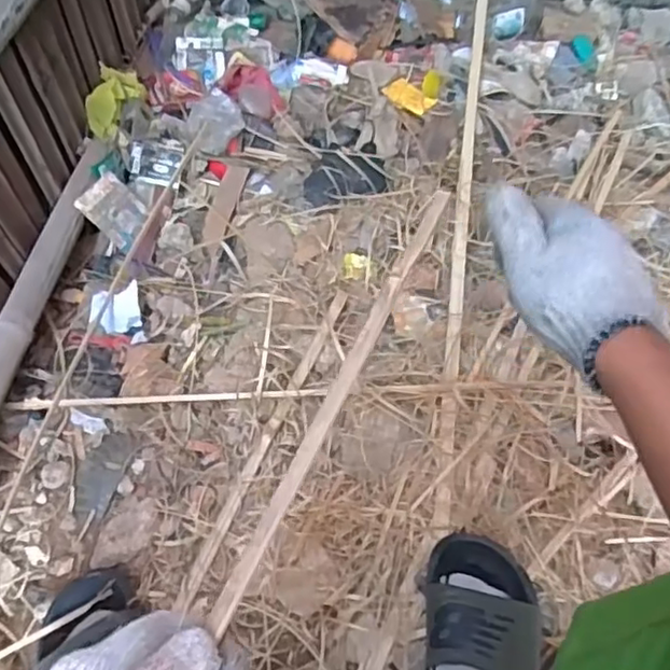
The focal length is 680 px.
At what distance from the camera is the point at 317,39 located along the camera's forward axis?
1110 mm

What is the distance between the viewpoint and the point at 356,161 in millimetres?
976

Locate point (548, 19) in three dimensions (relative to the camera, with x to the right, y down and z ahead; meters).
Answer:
(0.380, -0.560, 1.199)

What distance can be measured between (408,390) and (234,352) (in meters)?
0.232

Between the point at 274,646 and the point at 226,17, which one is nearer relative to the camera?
the point at 274,646

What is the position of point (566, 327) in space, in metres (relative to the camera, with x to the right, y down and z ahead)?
(0.136, -0.004, 0.397)

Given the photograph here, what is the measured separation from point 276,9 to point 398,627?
970 mm

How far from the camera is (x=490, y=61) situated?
1124 millimetres

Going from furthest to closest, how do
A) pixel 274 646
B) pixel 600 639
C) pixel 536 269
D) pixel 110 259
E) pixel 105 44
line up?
pixel 105 44, pixel 110 259, pixel 274 646, pixel 600 639, pixel 536 269

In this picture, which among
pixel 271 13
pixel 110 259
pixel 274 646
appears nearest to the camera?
pixel 274 646

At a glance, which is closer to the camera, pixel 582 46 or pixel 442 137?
pixel 442 137

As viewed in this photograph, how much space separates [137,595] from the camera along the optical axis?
0.752 m

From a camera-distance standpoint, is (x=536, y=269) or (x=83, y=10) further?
(x=83, y=10)

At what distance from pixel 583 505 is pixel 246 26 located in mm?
902

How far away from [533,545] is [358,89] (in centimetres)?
71.9

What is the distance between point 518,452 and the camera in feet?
2.662

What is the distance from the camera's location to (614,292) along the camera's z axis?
15.70 inches

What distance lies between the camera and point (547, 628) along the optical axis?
2.420 feet

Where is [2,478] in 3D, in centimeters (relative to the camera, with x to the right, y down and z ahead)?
(-40.4, 17.5, 82.2)

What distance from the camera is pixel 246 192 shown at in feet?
3.266

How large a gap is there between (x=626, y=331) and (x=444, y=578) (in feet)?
1.370

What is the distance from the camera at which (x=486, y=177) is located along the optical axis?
1017 millimetres

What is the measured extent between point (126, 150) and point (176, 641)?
2.661 feet
